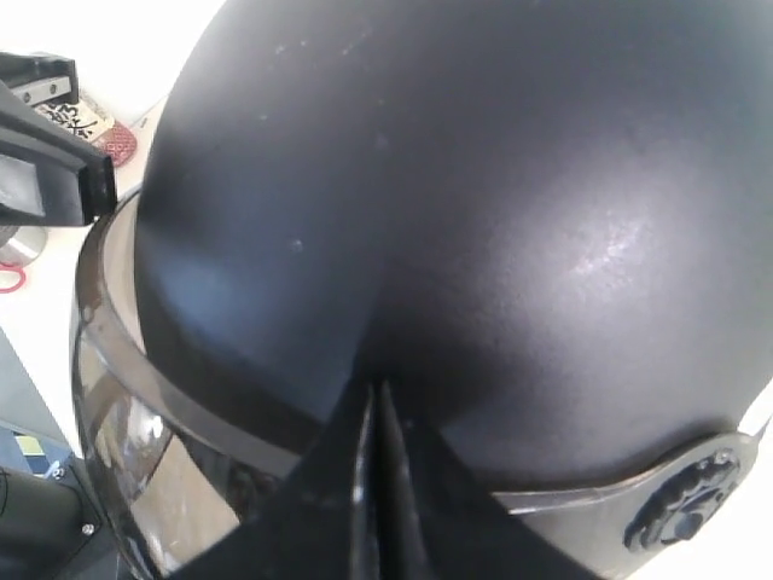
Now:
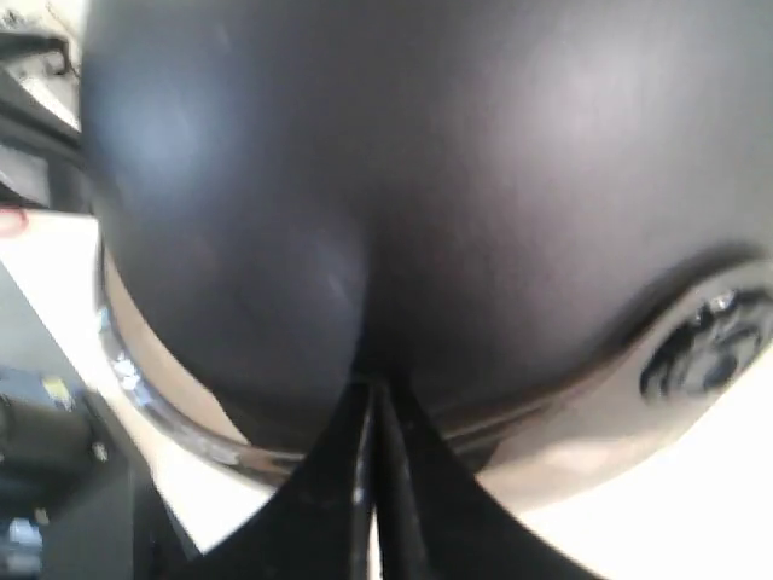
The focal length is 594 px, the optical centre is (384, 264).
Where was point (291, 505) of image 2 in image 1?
on the gripper
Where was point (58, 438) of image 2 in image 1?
[49, 512]
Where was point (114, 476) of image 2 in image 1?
[98, 557]
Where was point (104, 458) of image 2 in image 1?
[90, 533]
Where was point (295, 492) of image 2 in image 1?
on the gripper
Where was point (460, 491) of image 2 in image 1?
on the gripper
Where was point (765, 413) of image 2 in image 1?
[738, 520]
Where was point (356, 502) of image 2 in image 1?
on the gripper
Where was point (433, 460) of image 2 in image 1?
on the gripper
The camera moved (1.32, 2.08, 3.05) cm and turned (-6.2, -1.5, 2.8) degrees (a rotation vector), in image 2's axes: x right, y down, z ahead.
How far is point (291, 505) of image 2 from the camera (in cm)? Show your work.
Same point in image 1: it moves with the camera, so can't triangulate
Depth ≈ 7.4 cm
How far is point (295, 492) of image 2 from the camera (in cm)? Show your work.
Same point in image 1: it moves with the camera, so can't triangulate
Depth ≈ 7.7 cm
